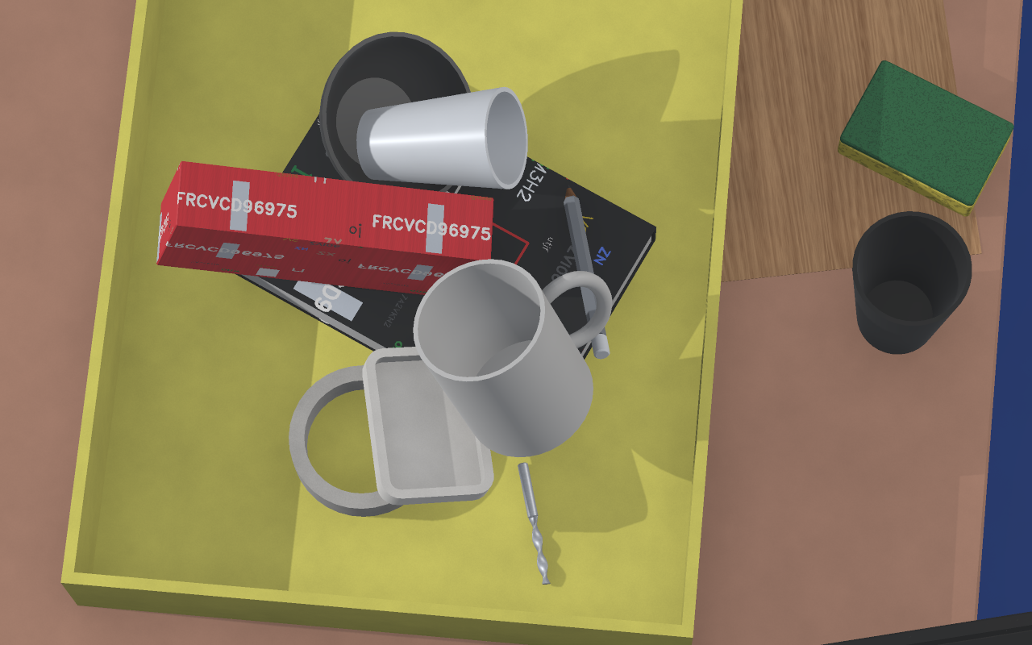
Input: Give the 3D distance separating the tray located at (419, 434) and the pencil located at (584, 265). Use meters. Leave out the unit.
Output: 0.15
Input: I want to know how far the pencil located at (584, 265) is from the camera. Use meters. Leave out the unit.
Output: 2.21
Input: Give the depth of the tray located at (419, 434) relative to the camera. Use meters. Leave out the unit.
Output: 2.20
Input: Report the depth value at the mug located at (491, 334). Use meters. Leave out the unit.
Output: 2.19
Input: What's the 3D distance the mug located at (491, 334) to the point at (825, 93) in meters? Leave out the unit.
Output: 0.30
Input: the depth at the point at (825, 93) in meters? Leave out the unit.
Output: 2.31
